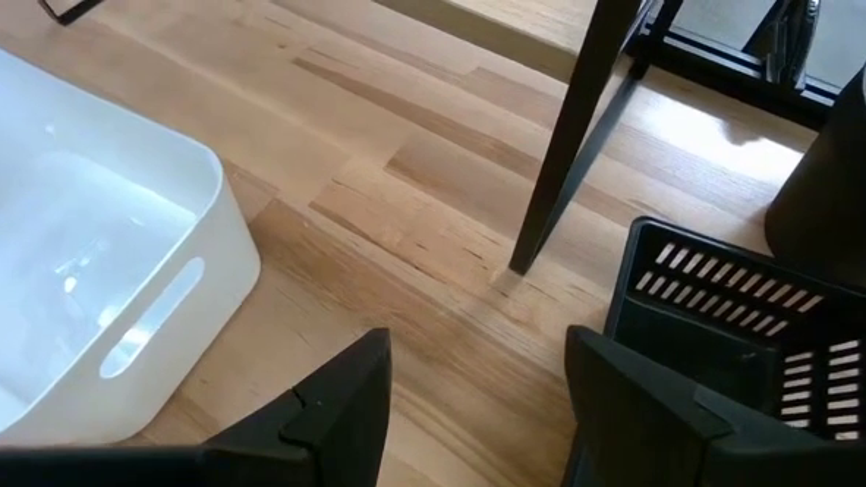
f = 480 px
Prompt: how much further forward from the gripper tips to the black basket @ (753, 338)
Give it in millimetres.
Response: 129

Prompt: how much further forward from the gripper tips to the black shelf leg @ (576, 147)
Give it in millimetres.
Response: 80

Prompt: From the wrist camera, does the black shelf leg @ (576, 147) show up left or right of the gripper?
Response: right

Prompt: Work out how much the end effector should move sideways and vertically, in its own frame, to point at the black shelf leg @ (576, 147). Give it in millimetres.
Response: right by 37, then up by 36

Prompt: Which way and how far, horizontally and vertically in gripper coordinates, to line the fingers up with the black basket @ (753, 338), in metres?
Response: right by 0.155, then down by 0.069

